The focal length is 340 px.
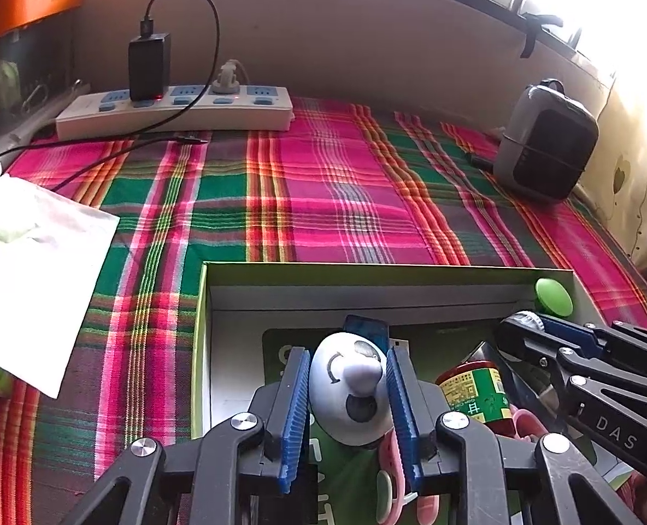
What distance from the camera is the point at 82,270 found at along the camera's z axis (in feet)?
0.510

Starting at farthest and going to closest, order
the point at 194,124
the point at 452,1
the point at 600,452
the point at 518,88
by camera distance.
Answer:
the point at 518,88 > the point at 452,1 > the point at 194,124 > the point at 600,452

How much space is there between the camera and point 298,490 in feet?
0.308

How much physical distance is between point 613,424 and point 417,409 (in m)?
0.082

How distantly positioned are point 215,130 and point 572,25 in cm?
61.7

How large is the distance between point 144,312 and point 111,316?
0.067 ft

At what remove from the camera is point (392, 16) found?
377 millimetres

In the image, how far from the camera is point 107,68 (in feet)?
1.227

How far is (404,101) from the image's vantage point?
461 millimetres

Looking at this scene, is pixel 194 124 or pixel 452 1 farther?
pixel 452 1

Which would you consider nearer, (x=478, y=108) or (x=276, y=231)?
(x=276, y=231)

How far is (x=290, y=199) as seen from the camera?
24.0 cm

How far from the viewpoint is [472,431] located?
0.069 metres

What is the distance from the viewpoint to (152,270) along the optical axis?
17.5cm

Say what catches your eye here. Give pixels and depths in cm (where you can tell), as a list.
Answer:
- shallow green-rimmed box [203, 336]
- pink-and-green plaid cloth [336, 184]: 27.2 cm
- black charger [150, 68]: 26.1 cm

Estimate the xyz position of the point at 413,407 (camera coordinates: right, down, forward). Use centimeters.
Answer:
(2.4, 3.9, 8.2)

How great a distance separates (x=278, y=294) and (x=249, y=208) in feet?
0.286

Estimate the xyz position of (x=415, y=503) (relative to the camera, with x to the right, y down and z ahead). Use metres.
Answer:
(0.038, 0.104, 0.113)
